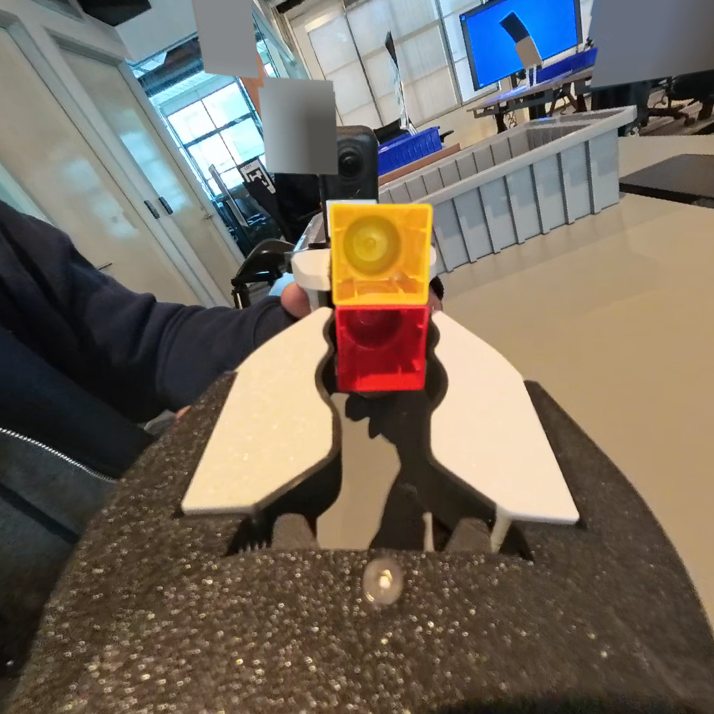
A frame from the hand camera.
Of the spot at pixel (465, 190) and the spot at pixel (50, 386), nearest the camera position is the spot at pixel (50, 386).
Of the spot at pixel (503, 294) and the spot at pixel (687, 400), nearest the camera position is the spot at pixel (687, 400).
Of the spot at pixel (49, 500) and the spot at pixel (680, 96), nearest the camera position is the spot at pixel (49, 500).
